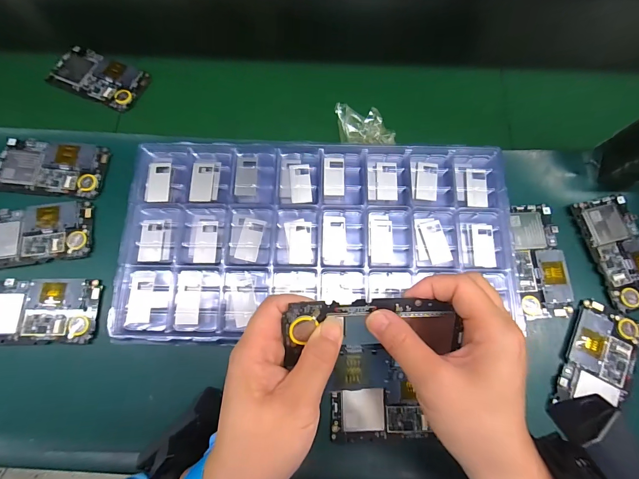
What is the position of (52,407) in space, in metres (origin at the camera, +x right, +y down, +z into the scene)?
(-0.265, 0.167, 0.330)

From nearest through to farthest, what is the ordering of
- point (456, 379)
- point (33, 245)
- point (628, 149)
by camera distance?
point (456, 379)
point (628, 149)
point (33, 245)

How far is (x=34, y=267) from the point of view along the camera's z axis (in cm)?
35.9

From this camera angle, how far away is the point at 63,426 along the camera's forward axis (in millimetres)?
326

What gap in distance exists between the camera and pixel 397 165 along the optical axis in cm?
34.9

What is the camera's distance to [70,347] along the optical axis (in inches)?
13.38

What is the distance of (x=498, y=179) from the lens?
1.114 ft

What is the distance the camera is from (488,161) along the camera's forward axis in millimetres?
346

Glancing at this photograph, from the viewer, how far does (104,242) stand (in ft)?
1.226

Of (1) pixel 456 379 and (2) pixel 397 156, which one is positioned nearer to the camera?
(1) pixel 456 379

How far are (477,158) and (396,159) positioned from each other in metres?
0.089

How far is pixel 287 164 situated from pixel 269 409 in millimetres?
244

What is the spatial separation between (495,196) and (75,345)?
0.465 m

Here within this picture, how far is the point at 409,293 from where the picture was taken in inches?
8.40

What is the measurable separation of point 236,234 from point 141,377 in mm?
176

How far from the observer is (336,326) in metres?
0.208

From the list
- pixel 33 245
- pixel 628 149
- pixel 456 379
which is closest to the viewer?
pixel 456 379

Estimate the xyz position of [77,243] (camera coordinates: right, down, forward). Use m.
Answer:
(-0.267, 0.004, 0.365)

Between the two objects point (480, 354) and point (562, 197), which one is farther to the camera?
point (562, 197)

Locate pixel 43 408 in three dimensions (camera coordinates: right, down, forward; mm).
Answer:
(-273, 167, 329)

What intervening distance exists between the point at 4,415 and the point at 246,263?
28.0 cm

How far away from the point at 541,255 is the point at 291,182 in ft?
0.932

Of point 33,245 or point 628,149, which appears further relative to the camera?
point 33,245
